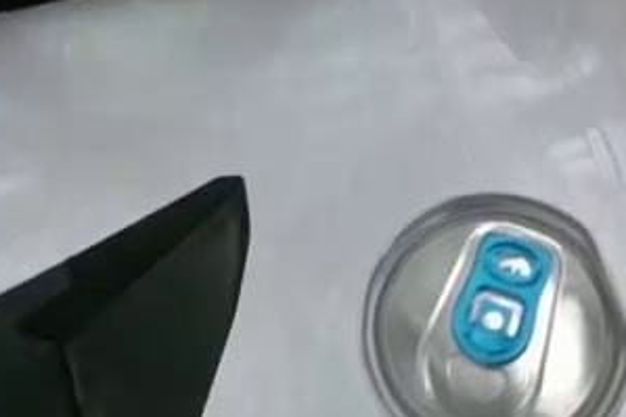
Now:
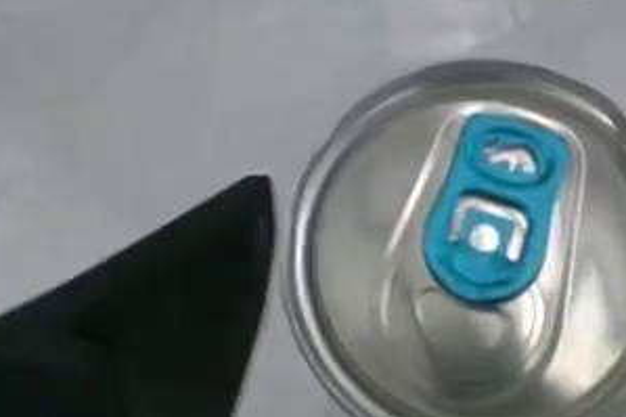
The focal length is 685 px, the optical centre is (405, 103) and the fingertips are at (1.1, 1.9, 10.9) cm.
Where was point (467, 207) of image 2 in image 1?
[482, 299]
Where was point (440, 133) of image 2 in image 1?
[465, 246]
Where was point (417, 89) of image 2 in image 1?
[450, 212]
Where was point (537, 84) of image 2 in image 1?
[534, 211]
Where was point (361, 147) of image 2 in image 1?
[411, 254]
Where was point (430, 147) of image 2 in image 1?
[458, 256]
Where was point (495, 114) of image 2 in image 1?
[503, 232]
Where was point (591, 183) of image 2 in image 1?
[568, 283]
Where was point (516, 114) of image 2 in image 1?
[518, 232]
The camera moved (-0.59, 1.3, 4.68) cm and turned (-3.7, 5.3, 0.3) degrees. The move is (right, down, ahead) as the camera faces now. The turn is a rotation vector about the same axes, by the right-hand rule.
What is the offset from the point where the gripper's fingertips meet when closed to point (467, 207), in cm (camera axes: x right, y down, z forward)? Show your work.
In image 1: (482, 299)
Lens distortion: small
Without the rotation = (482, 299) rotated by (3.7, -5.3, -0.3) degrees = (418, 251)
Disparity in x = 418 − 467 = -49 px
Pixels from centre = 418 − 405 = 13 px
Depth = (focal length × move right − pixels from centre × move ahead) / disparity = (685 × (-0.59) − 13 × 4.68) / (-49) = (-404.15 − 60.84) / (-49) = -464.99 / (-49) = 9.5 cm
Right of the camera = (x − centre x) × depth / focal length = (467 − 405) × 9.5 / 685 = 0.9 cm
Down from the camera = (y − centre y) × depth / focal length = (207 − 103) × 9.5 / 685 = 1.4 cm
Offset = (right, down, depth) − fingertips = (0.9, 1.4, 9.5) − (1.1, 1.9, 10.9) = (-0.2, -0.5, -1.4) cm
Is that point where the fingertips would close? yes
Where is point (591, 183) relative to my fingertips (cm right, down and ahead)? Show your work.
In image 1: (568, 283)
Lens distortion: small
Without the rotation = (568, 283) rotated by (3.7, -5.3, -0.3) degrees = (501, 233)
Disparity in x = 501 − 591 = -90 px
Pixels from centre = 501 − 405 = 96 px
Depth = (focal length × move right − pixels from centre × move ahead) / disparity = (685 × (-0.59) − 96 × 4.68) / (-90) = (-404.15 − 449.28) / (-90) = -853.43 / (-90) = 9.5 cm
Right of the camera = (x − centre x) × depth / focal length = (591 − 405) × 9.5 / 685 = 2.6 cm
Down from the camera = (y − centre y) × depth / focal length = (183 − 103) × 9.5 / 685 = 1.1 cm
Offset = (right, down, depth) − fingertips = (2.6, 1.1, 9.5) − (1.1, 1.9, 10.9) = (1.5, -0.8, -1.4) cm
Is that point where the fingertips would close? maybe
